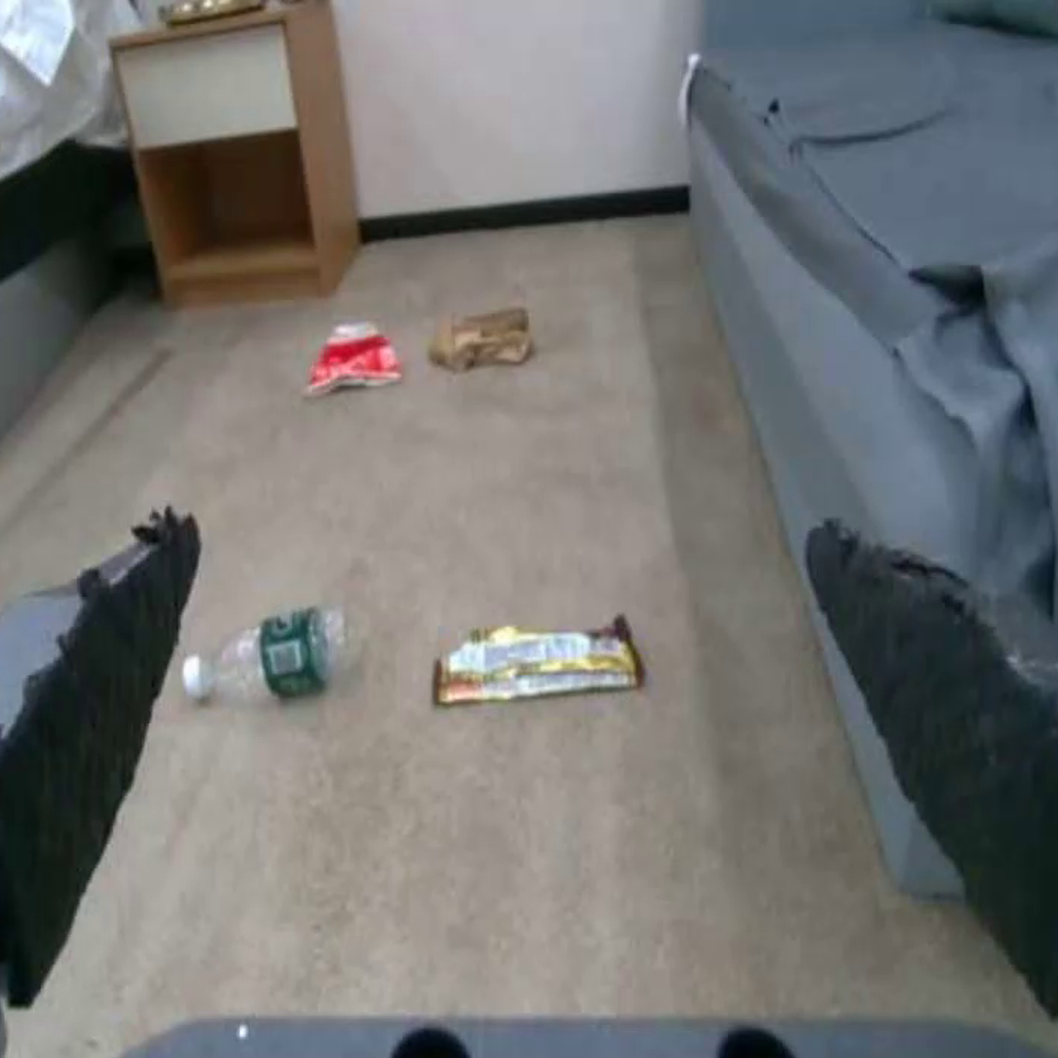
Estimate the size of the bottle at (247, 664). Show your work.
True span ≈ 17.8 cm
Endpoints: (182, 679), (348, 642)
Apparent span = sqrt((348 - 182)^2 + (679 - 642)^2) = 170 px
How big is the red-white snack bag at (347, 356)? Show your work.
True span ≈ 13.9 cm
Endpoints: (315, 362), (392, 350)
Apparent span = sqrt((392 - 315)^2 + (362 - 350)^2) = 78 px
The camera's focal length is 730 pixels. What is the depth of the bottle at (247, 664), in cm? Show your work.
Distance from the camera = focal length * true span / apparent span = 730 * 17.8 / 170 = 76.4 cm
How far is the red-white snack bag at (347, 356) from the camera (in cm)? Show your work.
Distance from the camera = focal length * true span / apparent span = 730 * 13.9 / 78 = 130.1 cm
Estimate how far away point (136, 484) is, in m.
1.144
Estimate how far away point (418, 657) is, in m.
0.793
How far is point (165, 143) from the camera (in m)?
1.567
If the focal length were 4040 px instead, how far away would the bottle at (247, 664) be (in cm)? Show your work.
Distance from the camera = focal length * true span / apparent span = 4040 * 17.8 / 170 = 423.0 cm
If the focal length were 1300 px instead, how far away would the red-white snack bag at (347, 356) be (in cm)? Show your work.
Distance from the camera = focal length * true span / apparent span = 1300 * 13.9 / 78 = 231.7 cm
